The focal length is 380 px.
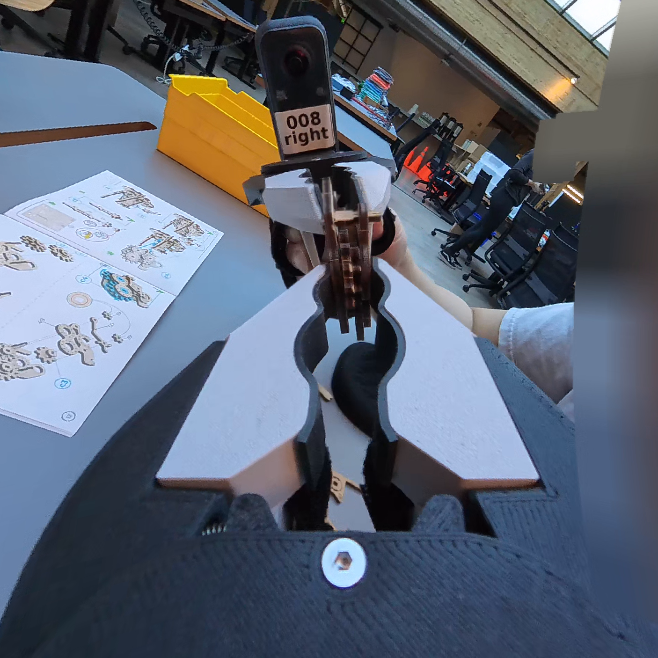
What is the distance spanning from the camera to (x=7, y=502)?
7.70 inches

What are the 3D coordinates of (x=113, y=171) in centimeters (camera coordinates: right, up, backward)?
(-24.8, 18.6, -44.3)

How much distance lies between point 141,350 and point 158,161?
349 mm

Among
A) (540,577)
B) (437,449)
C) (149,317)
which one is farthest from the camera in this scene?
(149,317)

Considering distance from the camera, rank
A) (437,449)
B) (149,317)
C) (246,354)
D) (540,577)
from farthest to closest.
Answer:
(149,317) > (246,354) > (437,449) > (540,577)

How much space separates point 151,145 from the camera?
21.44 inches

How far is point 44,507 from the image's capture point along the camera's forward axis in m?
0.201

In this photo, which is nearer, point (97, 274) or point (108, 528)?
point (108, 528)

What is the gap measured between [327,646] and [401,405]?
0.041 m

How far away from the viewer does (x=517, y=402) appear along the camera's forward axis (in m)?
0.076

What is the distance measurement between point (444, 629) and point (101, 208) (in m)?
0.441

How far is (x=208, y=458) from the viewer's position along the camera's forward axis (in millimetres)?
71

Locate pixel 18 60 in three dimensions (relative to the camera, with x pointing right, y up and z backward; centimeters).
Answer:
(-41.5, 36.5, -51.1)

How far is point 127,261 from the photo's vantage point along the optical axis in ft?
1.141

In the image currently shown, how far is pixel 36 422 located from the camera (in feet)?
0.735

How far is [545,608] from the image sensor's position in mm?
47

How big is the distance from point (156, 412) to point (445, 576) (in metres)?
0.060

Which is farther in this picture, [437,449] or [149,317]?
[149,317]

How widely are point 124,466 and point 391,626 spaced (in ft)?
0.167

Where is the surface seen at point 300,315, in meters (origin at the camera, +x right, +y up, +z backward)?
(-0.007, 0.004, -0.104)

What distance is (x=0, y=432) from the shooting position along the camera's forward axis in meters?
0.213

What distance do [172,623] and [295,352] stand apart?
0.053 meters

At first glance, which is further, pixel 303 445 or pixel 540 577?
pixel 303 445
